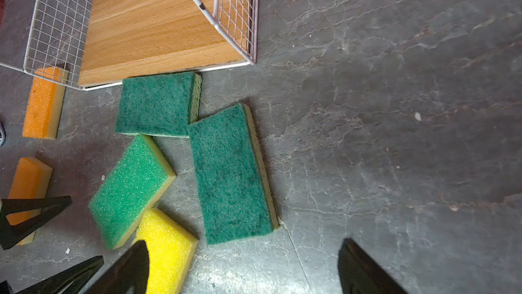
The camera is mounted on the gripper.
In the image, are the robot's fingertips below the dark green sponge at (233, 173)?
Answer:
yes
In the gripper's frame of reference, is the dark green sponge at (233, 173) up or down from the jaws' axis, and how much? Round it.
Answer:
down 2 inches
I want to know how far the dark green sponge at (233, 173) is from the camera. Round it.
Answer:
9 inches
